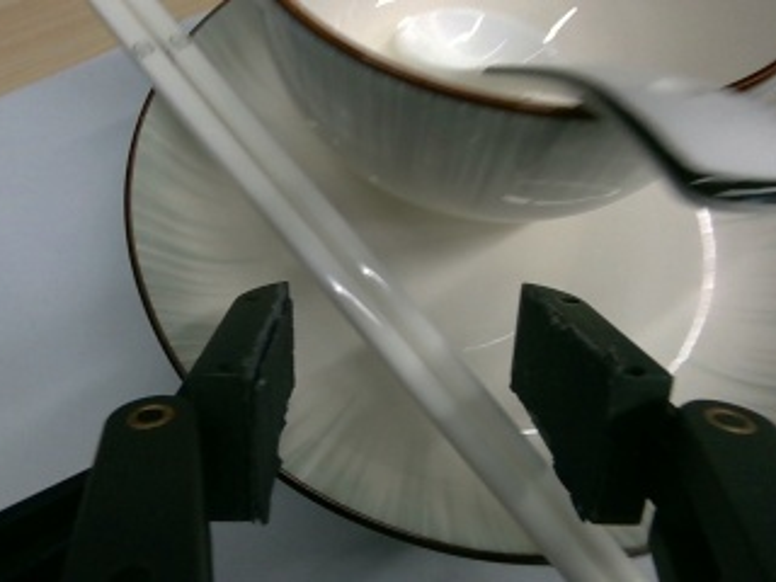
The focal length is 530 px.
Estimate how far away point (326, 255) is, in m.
0.100
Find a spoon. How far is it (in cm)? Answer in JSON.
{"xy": [728, 149], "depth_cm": 5.5}
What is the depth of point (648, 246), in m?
0.148
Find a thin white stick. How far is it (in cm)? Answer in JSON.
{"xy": [379, 309], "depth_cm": 9.7}
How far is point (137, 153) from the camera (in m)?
0.127
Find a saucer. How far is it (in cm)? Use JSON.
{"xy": [735, 287], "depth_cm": 13.9}
